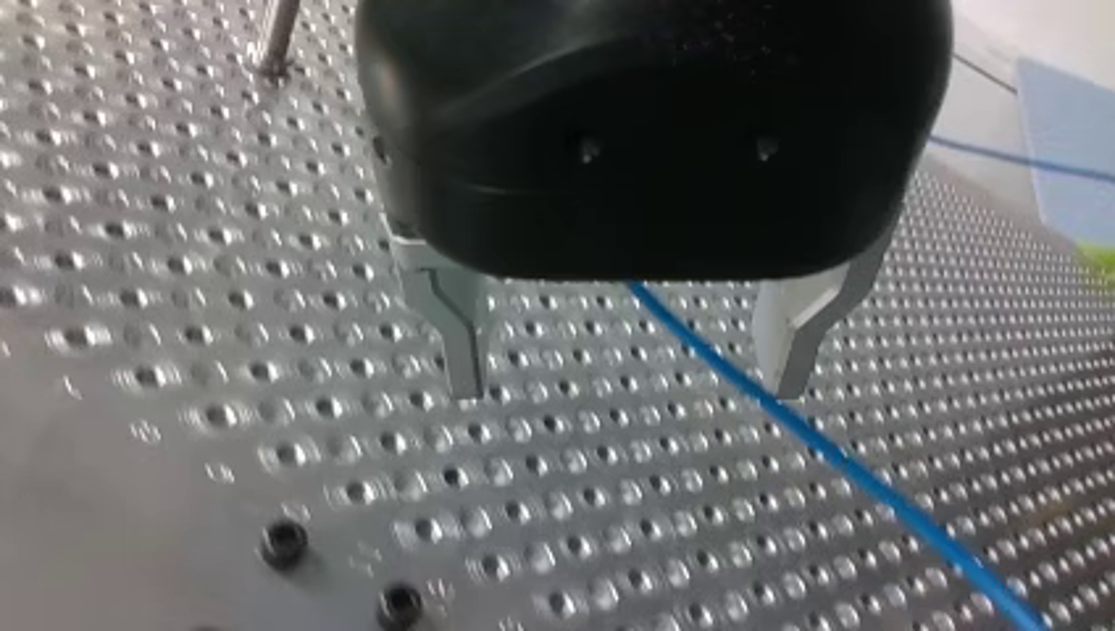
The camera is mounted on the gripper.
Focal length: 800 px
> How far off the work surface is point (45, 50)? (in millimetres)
0 mm
